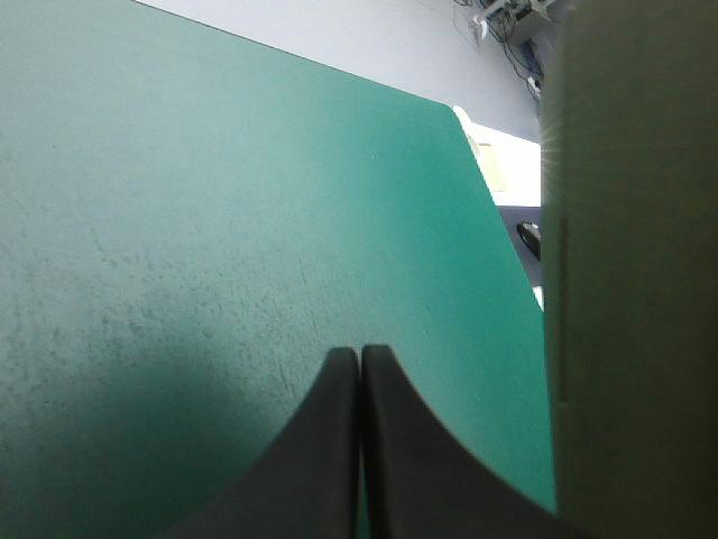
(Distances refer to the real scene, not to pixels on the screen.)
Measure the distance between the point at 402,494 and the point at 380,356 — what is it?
45 mm

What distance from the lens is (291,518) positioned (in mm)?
61

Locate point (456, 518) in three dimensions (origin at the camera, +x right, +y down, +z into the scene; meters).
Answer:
(0.011, 0.030, 0.061)

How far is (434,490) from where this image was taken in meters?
0.067

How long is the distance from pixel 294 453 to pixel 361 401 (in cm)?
2.6

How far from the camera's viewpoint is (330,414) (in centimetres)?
8.8

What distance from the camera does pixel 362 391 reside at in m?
0.101

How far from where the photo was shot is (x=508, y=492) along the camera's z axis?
66 mm

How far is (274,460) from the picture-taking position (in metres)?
0.075

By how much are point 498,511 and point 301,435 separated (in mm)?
31

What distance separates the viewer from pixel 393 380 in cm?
9.9

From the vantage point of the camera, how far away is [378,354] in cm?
11.2

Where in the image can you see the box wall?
(634, 282)

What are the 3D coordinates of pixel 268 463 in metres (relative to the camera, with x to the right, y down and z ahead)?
(-0.012, 0.030, 0.075)

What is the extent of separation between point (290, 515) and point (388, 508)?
1.1 cm
